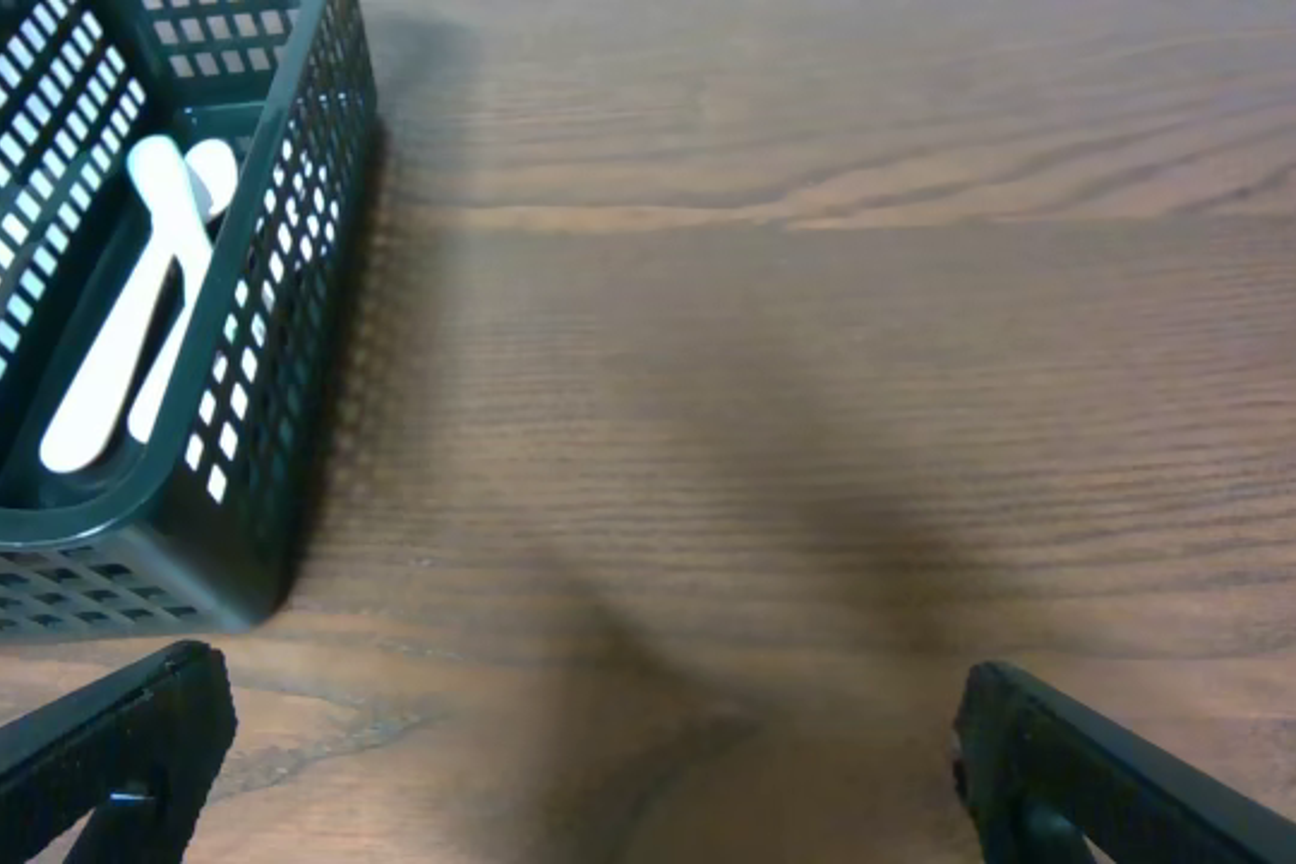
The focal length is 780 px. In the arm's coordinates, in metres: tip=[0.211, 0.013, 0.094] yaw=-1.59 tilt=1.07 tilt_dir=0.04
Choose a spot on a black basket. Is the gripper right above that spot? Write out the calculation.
Black basket: pixel (282, 361)
Spot straight below the gripper: (637, 852)
Gap right in the picture ≈ -0.092 m
Gap up in the picture ≈ 0.115 m
Picture right, in the arm's axes = (cos(yaw), sin(yaw)) = (cos(-1.59), sin(-1.59)) = (-0.019, -1.000)
Picture up, in the arm's axes = (-sin(yaw), cos(yaw)) = (1.000, -0.019)
Move = gap right × picture right + gap up × picture up = -0.092 × (-0.019, -1.000) + 0.115 × (1.000, -0.019) = (0.117, 0.090) m
Target = tip + move = (0.211, 0.013) + (0.117, 0.090) = (0.328, 0.103) m
Length of the move = √(0.117² + 0.090²) = 0.148 m
Lined up (within 0.02 m)? 0.148 ≥ 0.02, so no
